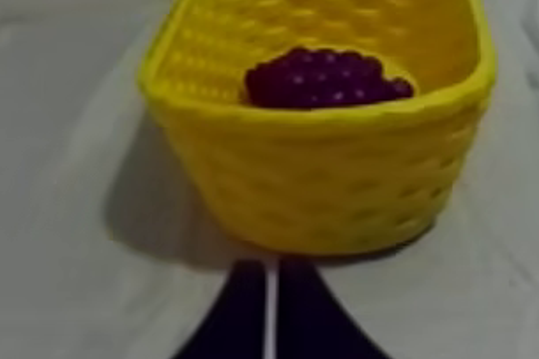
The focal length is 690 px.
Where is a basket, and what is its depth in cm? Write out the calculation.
Pixel: (322, 181)
Opposite edges: (144, 93), (488, 93)
Apparent span = 488 - 144 = 344 px
Physical span ≈ 17.4 cm
Distance from the camera = focal length · physical span / apparent span = 690 · 17.4 / 344 = 34.9 cm
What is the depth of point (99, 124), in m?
0.55
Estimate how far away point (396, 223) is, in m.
0.38
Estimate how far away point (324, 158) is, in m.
0.33
